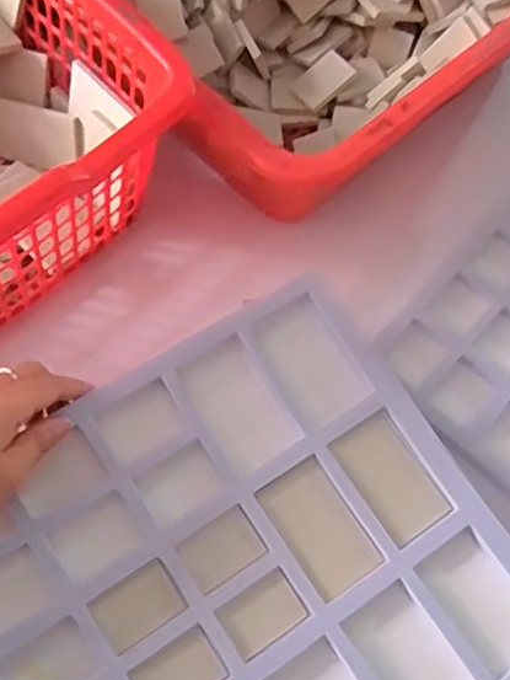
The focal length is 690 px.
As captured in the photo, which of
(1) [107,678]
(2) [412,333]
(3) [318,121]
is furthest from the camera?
(3) [318,121]

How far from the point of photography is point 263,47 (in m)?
0.68

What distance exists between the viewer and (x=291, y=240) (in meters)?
0.62

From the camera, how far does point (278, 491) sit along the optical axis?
48.1cm

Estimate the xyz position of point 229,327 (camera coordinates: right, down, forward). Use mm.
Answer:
(-19, -9, 504)

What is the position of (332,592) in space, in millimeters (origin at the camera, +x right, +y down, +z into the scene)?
(52, 171, 463)

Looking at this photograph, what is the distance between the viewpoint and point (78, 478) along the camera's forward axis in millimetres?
457

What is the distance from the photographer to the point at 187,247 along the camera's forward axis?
0.62 m

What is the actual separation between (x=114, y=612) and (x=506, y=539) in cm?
28.1

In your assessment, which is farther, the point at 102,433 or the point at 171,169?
the point at 171,169

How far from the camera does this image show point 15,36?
60.1 centimetres

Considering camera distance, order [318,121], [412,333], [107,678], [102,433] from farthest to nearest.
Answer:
1. [318,121]
2. [412,333]
3. [102,433]
4. [107,678]

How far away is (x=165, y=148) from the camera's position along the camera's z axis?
62.6 cm

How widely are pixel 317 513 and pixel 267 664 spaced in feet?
0.34

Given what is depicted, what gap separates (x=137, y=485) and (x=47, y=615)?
99mm

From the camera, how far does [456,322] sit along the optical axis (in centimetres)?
60.1

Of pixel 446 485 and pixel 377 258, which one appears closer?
pixel 446 485

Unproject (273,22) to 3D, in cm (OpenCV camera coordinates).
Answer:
(1.7, -30.7, 68.7)

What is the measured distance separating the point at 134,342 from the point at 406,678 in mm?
328

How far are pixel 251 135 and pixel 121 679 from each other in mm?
382

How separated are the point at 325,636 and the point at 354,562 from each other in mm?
53

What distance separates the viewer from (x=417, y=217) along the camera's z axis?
650 mm
